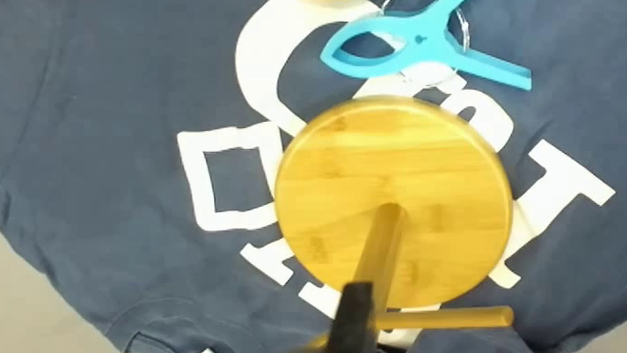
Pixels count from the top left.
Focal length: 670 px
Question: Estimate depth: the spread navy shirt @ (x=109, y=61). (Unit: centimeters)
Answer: About 46.5 centimeters.

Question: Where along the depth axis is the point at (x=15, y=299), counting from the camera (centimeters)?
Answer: About 59.1 centimeters.

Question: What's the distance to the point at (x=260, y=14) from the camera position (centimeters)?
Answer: About 42.0 centimeters.

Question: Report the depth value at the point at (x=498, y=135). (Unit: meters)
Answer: About 0.410 meters.

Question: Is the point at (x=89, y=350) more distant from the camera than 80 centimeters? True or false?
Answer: False.

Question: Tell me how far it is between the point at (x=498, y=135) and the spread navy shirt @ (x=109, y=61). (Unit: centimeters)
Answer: About 25.5 centimeters.

